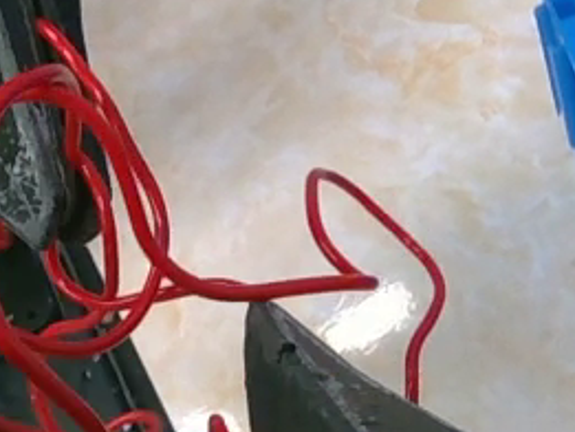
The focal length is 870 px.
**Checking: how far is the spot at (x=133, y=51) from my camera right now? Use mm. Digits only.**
565

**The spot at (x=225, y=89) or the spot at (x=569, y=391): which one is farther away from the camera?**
spot at (x=225, y=89)

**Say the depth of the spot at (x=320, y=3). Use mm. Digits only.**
526

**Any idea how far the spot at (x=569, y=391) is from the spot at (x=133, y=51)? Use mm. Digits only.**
337

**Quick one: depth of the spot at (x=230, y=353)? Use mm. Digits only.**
439

